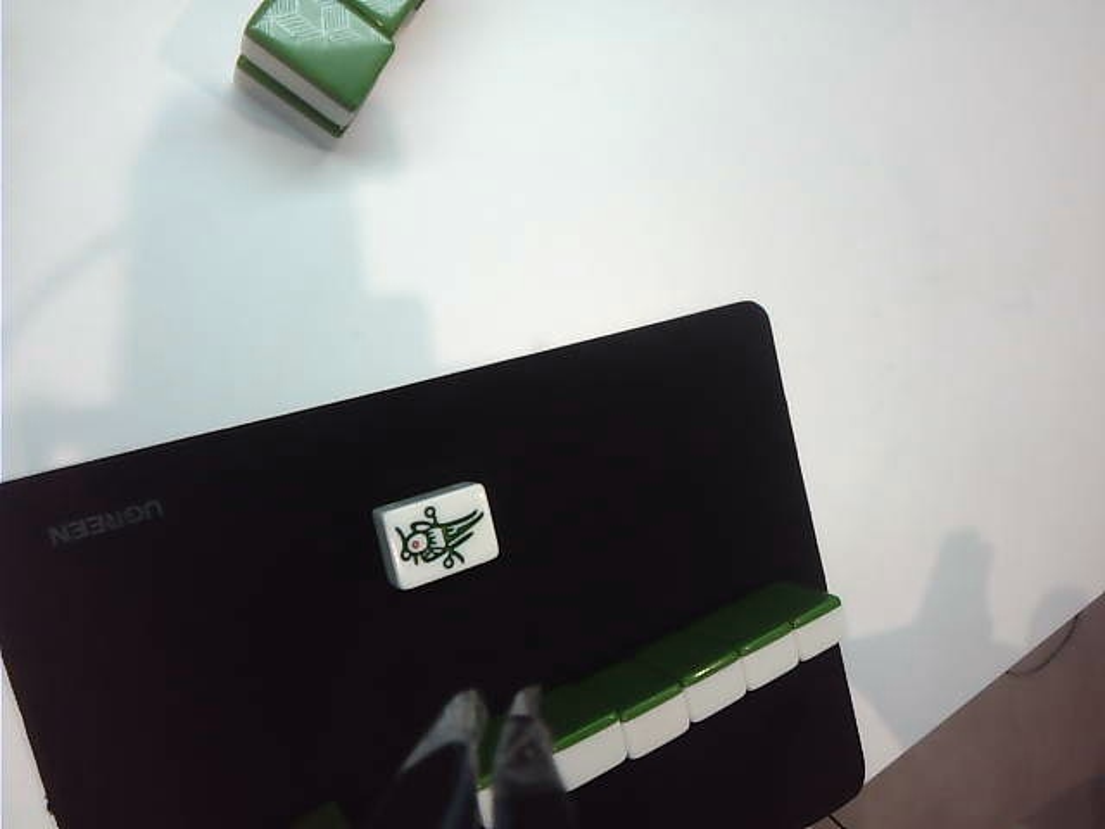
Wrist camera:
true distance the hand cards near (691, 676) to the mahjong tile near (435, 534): 131 millimetres.
